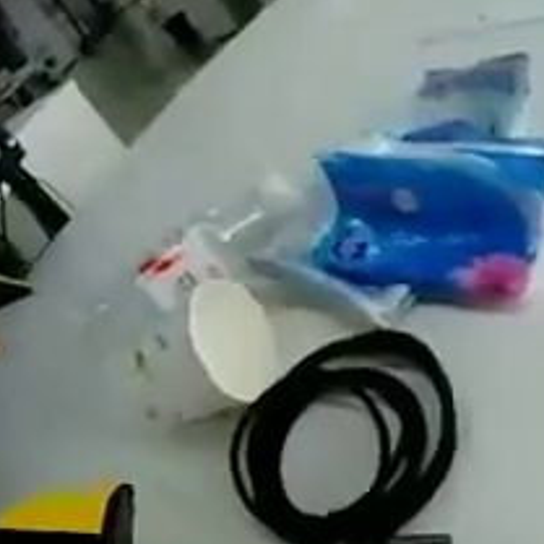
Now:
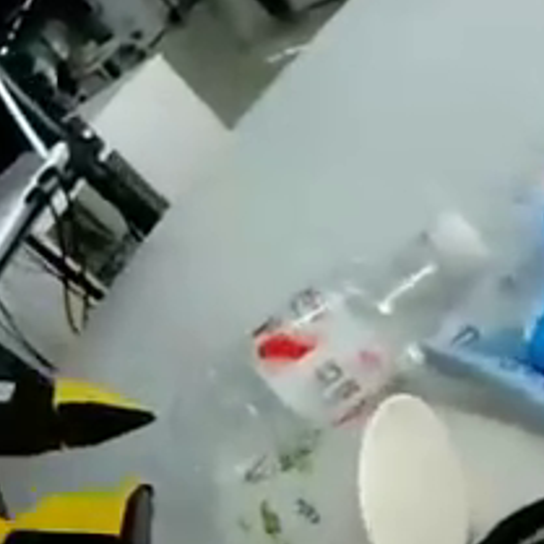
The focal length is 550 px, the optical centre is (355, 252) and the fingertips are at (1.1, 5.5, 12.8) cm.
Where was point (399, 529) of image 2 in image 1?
[221, 355]
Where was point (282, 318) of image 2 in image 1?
[158, 252]
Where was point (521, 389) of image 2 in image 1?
[311, 277]
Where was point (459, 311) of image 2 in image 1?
[277, 239]
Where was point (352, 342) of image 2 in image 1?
[203, 259]
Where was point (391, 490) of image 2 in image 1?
[218, 336]
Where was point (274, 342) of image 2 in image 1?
[150, 262]
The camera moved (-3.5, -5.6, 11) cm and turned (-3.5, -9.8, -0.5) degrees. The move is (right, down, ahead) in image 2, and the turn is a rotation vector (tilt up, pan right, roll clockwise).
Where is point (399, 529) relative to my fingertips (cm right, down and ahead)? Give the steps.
Same point in image 1: (221, 355)
Lens distortion: too large to triangulate
Estimated depth ≈ 16.4 cm
Right of the camera ≈ 1.5 cm
Down from the camera ≈ 9.1 cm
From the fingertips = (right, down, depth) - fingertips = (1.5, 9.1, 16.4) - (1.1, 5.5, 12.8) = (0.4, 3.6, 3.6) cm
Between the fingers? no
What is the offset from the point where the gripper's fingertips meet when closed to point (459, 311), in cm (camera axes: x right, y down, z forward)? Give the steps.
Same point in image 1: (277, 239)
Lens distortion: small
Without the rotation = (277, 239) rotated by (3.5, 9.8, 0.5) degrees = (372, 205)
Disparity in y = 205 - 311 = -106 px
Pixels from centre = 205 - 252 = -47 px
Depth = (focal length × move down - pixels from centre × move ahead) / disparity = (550 × (-5.6) - (-47) × 11) / (-106) = (-3080 - (-517)) / (-106) = -2563 / (-106) = 24.2 cm
Right of the camera = (x - centre x) × depth / focal length = (459 - 355) × 24.2 / 550 = 4.6 cm
Down from the camera = (y - centre y) × depth / focal length = (311 - 252) × 24.2 / 550 = 2.6 cm
From the fingertips = (right, down, depth) - fingertips = (4.6, 2.6, 24.2) - (1.1, 5.5, 12.8) = (3.5, -2.9, 11.4) cm
Between the fingers? no
